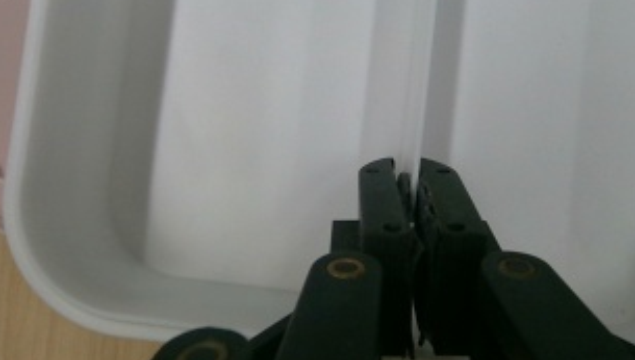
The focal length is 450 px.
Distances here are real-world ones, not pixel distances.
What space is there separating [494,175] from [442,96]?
3.7cm

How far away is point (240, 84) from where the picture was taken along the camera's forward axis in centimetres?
17.9

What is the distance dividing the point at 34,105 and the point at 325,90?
0.094m

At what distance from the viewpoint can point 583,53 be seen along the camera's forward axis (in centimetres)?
16.7

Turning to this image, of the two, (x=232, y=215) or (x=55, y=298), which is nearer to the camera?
(x=55, y=298)

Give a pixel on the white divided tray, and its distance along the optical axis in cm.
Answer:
[48, 265], 12.3 cm

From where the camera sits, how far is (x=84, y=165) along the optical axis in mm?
160

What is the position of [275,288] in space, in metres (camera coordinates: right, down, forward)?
(-0.015, 0.041, 0.175)

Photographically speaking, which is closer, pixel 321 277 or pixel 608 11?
pixel 321 277

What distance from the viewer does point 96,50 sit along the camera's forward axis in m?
0.159

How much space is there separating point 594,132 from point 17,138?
0.189 meters

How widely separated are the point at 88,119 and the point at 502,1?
15.8 centimetres

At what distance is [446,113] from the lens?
171 millimetres

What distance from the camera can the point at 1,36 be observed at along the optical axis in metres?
0.283

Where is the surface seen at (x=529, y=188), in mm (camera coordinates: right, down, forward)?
(82, 3, 168)

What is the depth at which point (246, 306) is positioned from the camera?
158mm

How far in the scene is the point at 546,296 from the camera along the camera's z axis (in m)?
0.064
